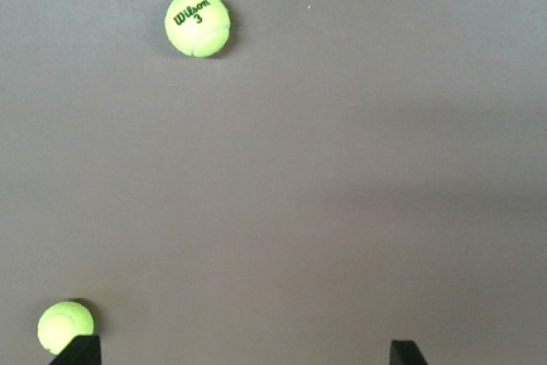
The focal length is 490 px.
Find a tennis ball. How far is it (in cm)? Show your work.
Position in the image: (198, 22)
Edges: (164, 23), (229, 23)
Span in pixels = 229 - 164 = 65 px
Real span ~ 6.7 cm
Distance from the camera = focal length * real span / span in pixels = 490 * 6.7 / 65 = 50.5 cm
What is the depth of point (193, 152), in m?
0.59
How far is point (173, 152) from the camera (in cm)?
59.5
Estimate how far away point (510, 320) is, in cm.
64.3
